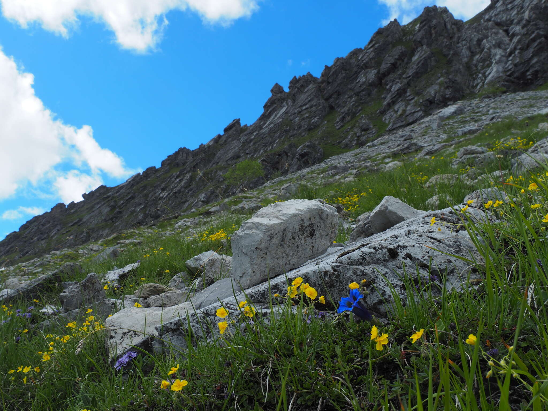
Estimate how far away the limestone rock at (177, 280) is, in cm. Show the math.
Opposite edges: (169, 281), (189, 281)
Physical size ≈ 33.2 cm
Size in the image = 189 − 169 = 20 px
Focal length ≈ 290 px
Depth = focal length × physical size / size in the image = 290 × 33.2 / 20 = 481.4 cm
